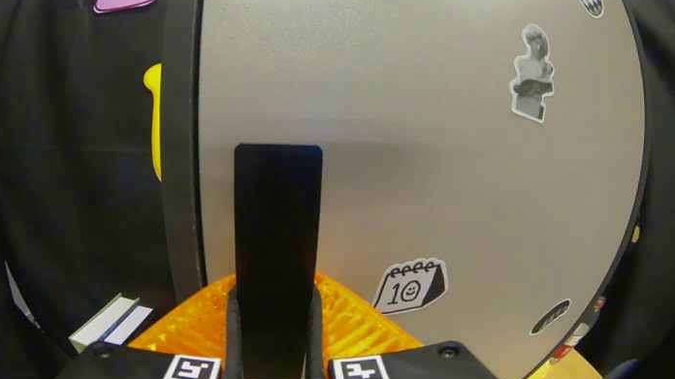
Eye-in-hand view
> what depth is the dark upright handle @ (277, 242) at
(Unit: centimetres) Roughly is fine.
Around 11 centimetres.
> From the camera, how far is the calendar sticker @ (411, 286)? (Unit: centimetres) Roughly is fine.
Around 16 centimetres.
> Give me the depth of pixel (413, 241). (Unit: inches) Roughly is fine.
Around 6 inches.
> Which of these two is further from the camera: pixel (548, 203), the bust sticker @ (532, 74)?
Pixel (548, 203).
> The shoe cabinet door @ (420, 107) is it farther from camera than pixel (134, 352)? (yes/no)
Yes.
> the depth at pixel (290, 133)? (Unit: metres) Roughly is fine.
Around 0.13 metres.
